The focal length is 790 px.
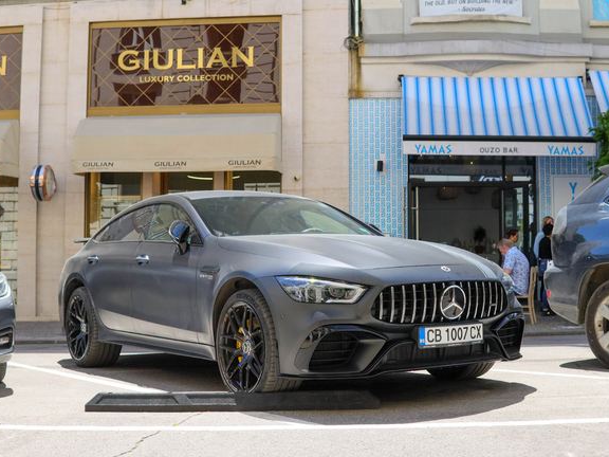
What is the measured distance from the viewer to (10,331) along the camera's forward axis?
5.98 meters

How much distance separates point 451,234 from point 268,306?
11.5 meters

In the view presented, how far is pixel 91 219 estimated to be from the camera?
16.3 m

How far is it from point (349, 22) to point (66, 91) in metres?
6.06

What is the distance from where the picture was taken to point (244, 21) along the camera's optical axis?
52.9ft

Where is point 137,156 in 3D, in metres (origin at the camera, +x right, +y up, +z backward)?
(-3.19, 1.39, -15.16)

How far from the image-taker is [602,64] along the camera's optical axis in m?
15.5

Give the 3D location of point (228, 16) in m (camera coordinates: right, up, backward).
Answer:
(-1.54, 4.31, -16.09)

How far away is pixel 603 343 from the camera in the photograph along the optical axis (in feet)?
21.3

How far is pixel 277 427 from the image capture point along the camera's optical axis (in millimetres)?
4295

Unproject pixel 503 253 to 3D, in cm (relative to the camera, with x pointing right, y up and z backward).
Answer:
(304, -38, -1204)

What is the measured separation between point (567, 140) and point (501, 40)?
8.04 ft

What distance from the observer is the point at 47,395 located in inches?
226

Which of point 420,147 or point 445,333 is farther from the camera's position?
point 420,147

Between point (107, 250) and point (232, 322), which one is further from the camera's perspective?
point (107, 250)

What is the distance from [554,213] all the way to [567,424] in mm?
11696

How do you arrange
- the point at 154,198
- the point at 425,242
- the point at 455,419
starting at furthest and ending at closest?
the point at 154,198, the point at 425,242, the point at 455,419

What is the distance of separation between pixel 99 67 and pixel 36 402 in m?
12.3

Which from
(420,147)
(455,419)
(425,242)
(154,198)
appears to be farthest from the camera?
(420,147)

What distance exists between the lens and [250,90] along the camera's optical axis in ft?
52.5

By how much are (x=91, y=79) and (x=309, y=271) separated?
514 inches

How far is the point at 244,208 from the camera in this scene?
20.2ft

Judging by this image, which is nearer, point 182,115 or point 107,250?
point 107,250
